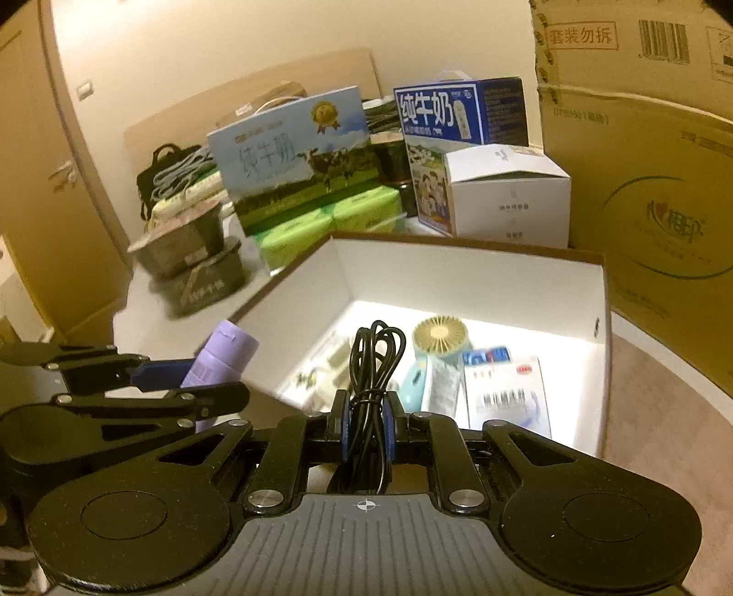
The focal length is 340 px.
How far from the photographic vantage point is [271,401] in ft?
0.79

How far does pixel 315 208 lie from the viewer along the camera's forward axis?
23.23 inches

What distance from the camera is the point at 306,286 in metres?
0.42

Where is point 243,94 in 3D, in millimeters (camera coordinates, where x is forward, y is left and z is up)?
(1294, 570, 1048)

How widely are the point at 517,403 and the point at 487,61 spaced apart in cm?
124.7

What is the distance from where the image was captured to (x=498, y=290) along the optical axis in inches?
14.33

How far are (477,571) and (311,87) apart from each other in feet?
6.02

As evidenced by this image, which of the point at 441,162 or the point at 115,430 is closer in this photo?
the point at 115,430

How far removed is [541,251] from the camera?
0.31 meters

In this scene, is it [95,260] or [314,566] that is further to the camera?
[95,260]

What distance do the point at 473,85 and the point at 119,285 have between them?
1815mm

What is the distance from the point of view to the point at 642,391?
0.27 metres

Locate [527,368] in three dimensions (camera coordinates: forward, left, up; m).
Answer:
(0.250, -0.129, -0.041)

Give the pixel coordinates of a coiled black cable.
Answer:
(374,367)

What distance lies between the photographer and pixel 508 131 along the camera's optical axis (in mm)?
393

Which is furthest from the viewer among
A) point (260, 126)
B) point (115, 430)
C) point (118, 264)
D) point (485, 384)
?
point (118, 264)

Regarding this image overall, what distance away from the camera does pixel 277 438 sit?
0.08 meters

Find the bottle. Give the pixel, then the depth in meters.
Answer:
(220, 358), 0.187 meters

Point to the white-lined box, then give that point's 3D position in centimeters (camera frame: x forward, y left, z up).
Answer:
(458,284), at (38.8, -10.9, 3.8)

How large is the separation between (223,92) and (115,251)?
3.088 feet
